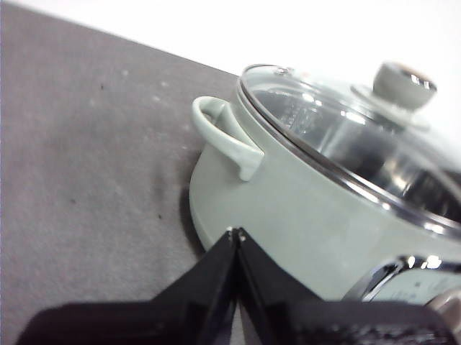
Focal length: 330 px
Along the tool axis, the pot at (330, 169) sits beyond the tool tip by 2.4 in.
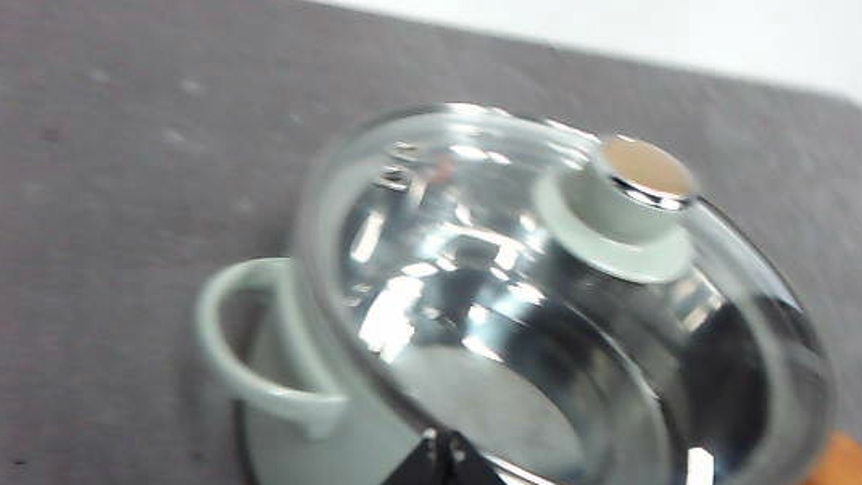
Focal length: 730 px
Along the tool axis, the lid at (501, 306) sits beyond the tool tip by 11.1 in.
